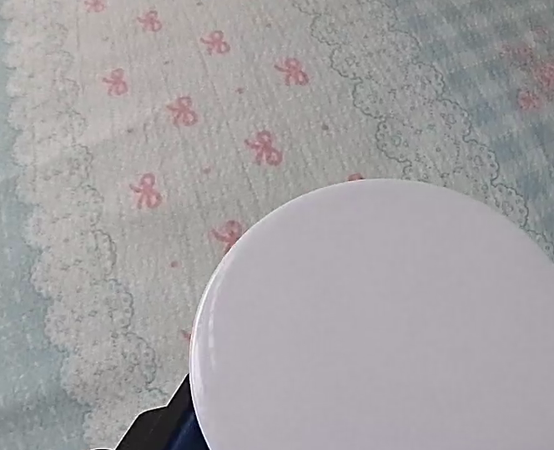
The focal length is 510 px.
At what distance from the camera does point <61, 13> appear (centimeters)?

Looks like 25.3 centimeters.

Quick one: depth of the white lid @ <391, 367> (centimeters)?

The white lid @ <391, 367> sits about 7.8 centimeters away.

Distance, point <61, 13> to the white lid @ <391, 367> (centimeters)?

Looks like 26.5 centimeters.

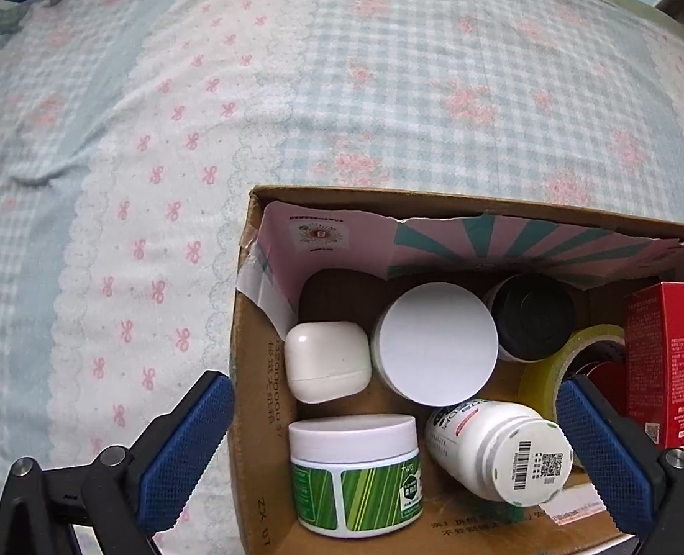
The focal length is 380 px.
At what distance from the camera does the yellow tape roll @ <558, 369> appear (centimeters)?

Looks like 20.5 centimeters.

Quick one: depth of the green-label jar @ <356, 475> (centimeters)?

The green-label jar @ <356, 475> sits about 16.4 centimeters away.

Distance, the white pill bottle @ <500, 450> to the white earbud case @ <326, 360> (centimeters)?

Looks like 10.1 centimeters.

